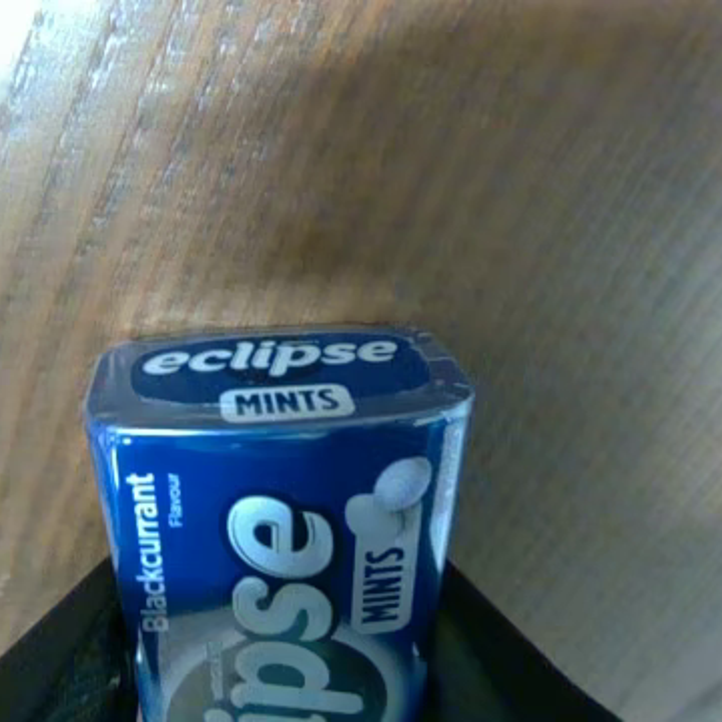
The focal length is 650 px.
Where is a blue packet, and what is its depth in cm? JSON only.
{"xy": [277, 434], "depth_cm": 6.4}
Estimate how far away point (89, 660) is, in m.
0.071
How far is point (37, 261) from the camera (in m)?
0.077
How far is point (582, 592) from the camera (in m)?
0.112
